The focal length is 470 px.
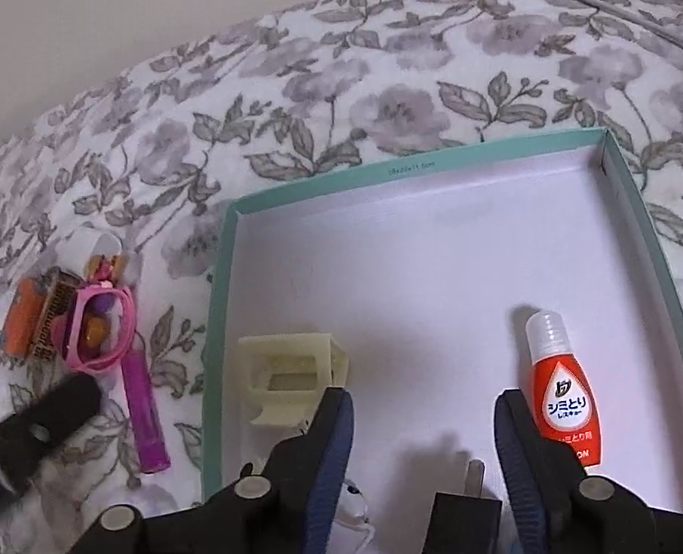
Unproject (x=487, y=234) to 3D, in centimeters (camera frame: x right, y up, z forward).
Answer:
(7.8, 2.3, 24.2)

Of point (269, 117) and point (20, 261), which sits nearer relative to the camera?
point (269, 117)

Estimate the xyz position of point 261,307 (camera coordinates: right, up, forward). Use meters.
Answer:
(-0.047, -0.018, 0.270)

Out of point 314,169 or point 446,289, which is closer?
point 446,289

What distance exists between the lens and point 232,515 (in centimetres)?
7.2

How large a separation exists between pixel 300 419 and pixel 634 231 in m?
0.192

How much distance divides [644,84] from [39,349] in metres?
0.496

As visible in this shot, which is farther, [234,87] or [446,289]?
[234,87]

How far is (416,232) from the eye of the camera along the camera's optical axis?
10.13 inches

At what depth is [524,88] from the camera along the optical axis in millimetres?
286

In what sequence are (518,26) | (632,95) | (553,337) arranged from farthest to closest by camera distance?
(518,26) → (632,95) → (553,337)

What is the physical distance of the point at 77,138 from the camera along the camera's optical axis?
47.3 centimetres

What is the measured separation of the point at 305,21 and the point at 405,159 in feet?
0.847

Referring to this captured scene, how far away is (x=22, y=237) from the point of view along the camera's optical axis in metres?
0.425

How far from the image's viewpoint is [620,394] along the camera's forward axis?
0.596ft

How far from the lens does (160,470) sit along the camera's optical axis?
0.246 m

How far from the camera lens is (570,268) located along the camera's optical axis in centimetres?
21.7

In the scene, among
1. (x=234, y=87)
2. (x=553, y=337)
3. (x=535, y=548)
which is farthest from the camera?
(x=234, y=87)

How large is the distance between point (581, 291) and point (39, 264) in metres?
0.444

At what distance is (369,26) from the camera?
0.376 m

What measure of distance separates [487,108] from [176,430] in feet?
0.939

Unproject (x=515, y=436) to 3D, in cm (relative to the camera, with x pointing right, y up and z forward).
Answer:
(3.6, -3.5, 9.0)

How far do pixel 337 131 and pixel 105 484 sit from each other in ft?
0.947
